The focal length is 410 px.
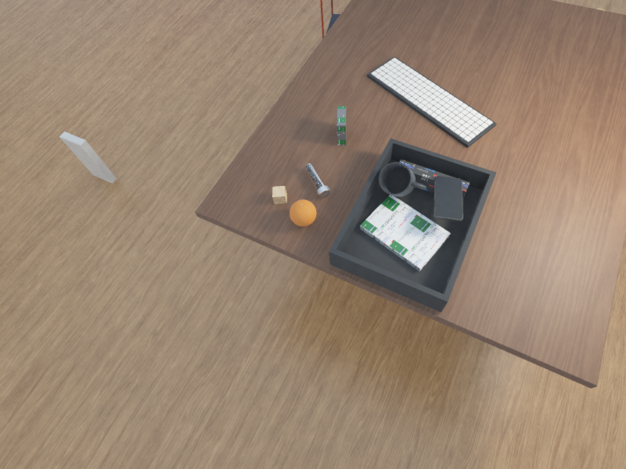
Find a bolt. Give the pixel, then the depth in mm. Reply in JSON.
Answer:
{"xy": [321, 187], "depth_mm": 1156}

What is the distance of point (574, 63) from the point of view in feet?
4.496

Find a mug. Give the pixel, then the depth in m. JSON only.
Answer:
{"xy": [397, 180], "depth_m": 1.145}

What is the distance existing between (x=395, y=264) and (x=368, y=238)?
0.101 metres

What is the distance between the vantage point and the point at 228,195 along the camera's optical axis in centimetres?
121.4

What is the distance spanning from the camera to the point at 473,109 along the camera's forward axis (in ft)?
4.225

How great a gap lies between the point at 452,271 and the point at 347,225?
0.277 meters

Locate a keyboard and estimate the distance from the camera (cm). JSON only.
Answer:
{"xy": [432, 102], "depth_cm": 131.1}

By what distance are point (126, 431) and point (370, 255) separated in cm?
122.1

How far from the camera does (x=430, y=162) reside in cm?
116.2

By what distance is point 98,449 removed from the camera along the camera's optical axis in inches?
61.32

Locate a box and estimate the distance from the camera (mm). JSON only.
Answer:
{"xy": [341, 126], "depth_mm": 1198}

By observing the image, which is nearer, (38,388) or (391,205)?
(391,205)

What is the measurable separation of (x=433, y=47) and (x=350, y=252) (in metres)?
0.866

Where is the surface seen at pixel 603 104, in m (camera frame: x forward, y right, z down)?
(1.276, 0.901, -0.404)

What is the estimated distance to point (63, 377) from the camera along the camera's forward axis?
5.576ft

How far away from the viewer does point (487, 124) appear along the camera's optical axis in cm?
125.2

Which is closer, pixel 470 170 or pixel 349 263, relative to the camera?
pixel 349 263

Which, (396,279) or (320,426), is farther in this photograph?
(320,426)

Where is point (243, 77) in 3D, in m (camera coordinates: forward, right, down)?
(2.503, -0.421, -0.954)

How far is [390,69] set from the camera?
1.398 metres
